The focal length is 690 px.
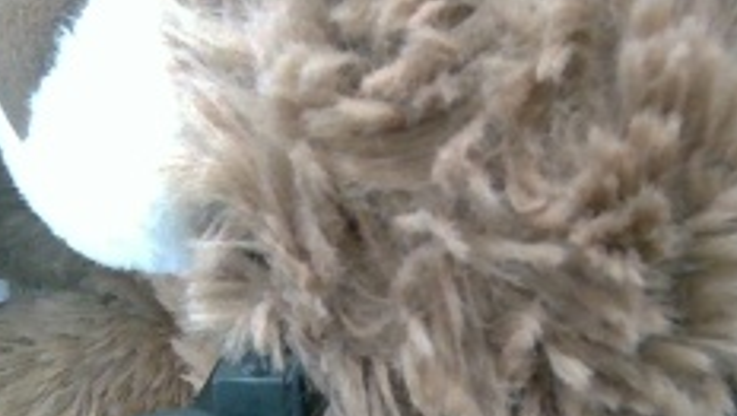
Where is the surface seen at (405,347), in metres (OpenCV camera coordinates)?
(0.004, 0.014, 0.067)

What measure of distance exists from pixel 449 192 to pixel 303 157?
1.5 cm

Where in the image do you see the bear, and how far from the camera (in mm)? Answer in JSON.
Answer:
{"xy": [513, 163], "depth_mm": 65}

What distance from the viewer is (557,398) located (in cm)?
6.6

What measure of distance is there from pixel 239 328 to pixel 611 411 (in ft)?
0.13

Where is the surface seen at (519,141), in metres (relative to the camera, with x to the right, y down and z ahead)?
(0.014, -0.006, 0.065)

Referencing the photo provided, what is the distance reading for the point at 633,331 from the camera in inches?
2.50

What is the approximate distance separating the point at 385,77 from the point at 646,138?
25 millimetres

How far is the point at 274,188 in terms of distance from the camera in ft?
0.24

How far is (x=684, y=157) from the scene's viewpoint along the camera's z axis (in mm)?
65

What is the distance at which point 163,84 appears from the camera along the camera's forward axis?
82 mm

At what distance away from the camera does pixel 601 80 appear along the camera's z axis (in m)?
0.07

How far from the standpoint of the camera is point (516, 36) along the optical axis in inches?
2.60

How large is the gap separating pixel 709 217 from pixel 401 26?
0.114 feet

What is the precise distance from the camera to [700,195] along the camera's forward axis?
65 mm
